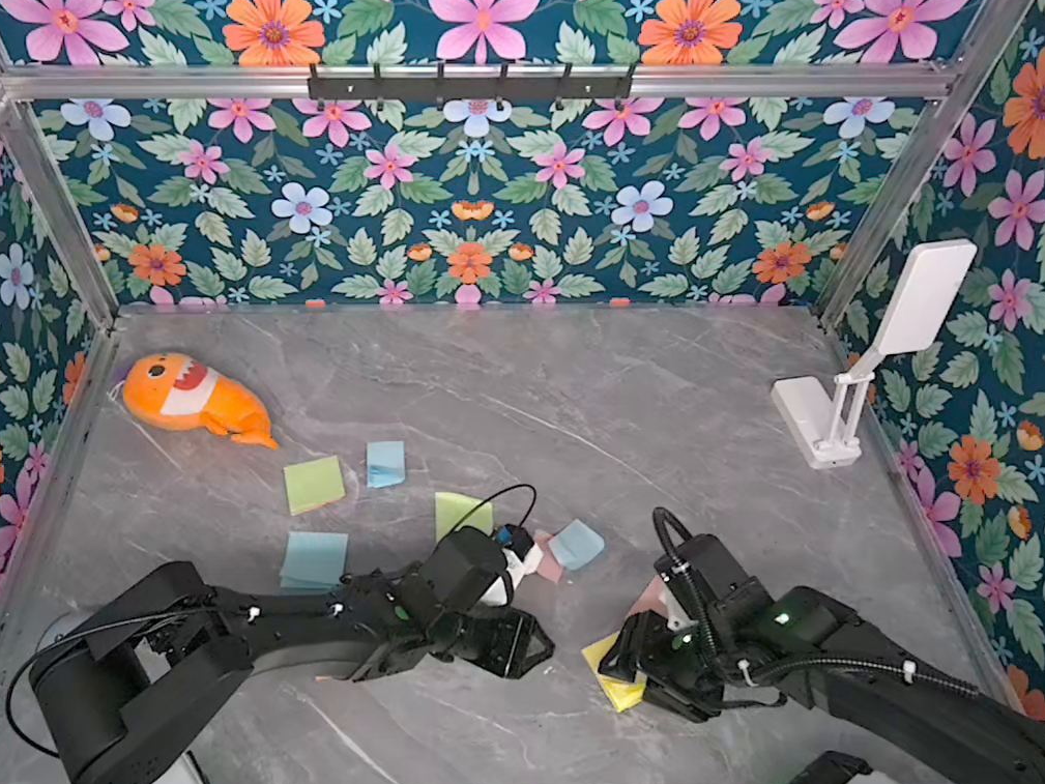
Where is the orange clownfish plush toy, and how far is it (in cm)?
(169, 389), 100.9 cm
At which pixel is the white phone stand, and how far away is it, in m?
(828, 425), 1.009 m
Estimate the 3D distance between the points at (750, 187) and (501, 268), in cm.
37.9
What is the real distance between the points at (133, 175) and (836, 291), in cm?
109.0
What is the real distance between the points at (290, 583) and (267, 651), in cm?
43.8
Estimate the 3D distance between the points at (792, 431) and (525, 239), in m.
0.475
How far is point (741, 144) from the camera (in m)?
1.042
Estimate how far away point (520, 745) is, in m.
0.820
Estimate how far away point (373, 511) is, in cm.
99.6
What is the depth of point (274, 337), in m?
1.197
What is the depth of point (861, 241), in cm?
114.1
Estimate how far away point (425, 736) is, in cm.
82.4
